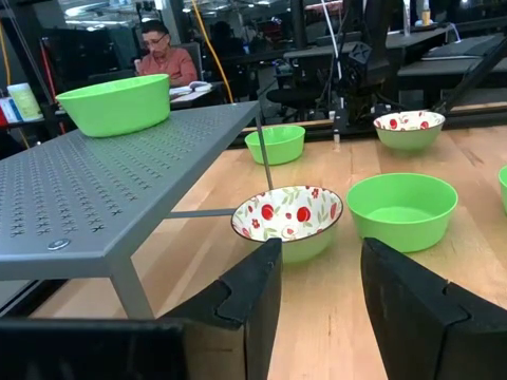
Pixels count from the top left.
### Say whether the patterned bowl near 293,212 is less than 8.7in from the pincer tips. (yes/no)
No.

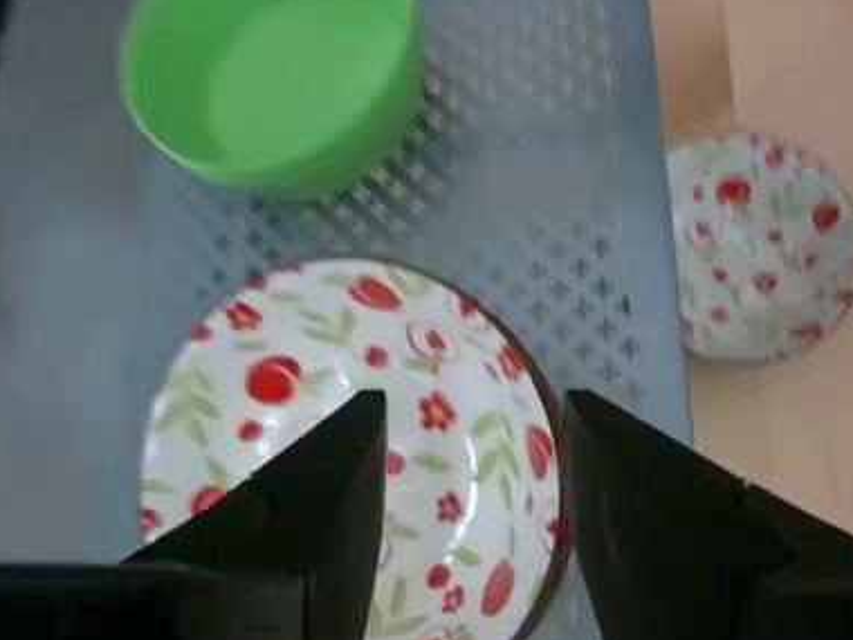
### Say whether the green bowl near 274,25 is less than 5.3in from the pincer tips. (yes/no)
No.

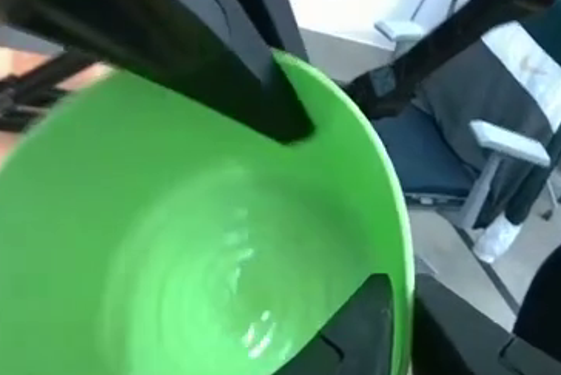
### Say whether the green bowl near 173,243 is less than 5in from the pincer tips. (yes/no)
Yes.

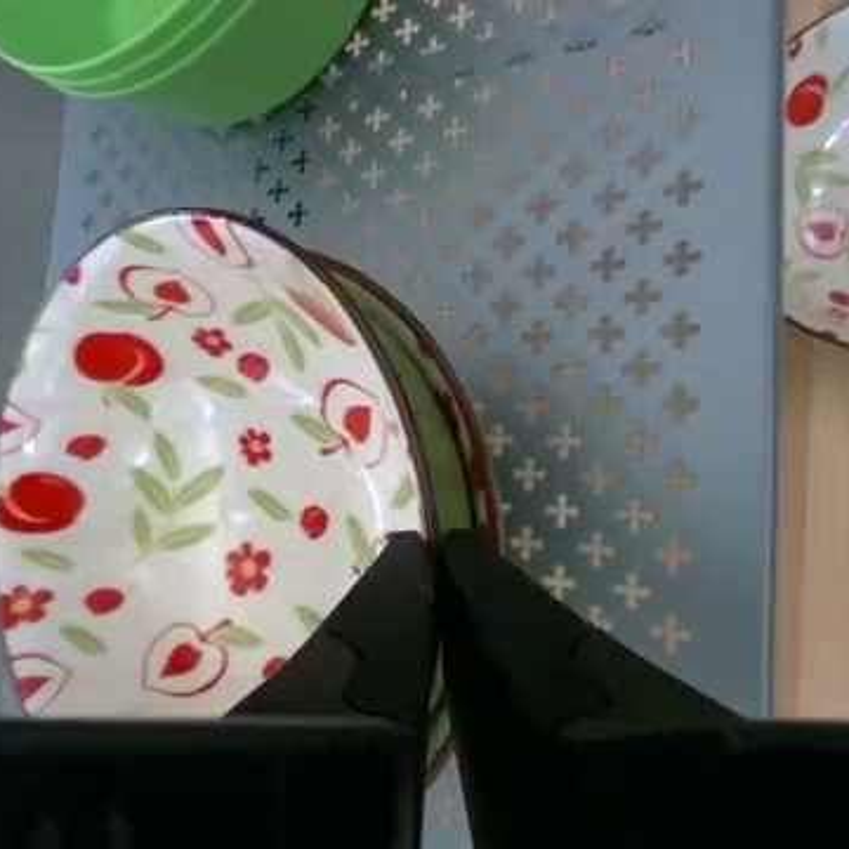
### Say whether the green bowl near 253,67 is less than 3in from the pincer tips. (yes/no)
No.

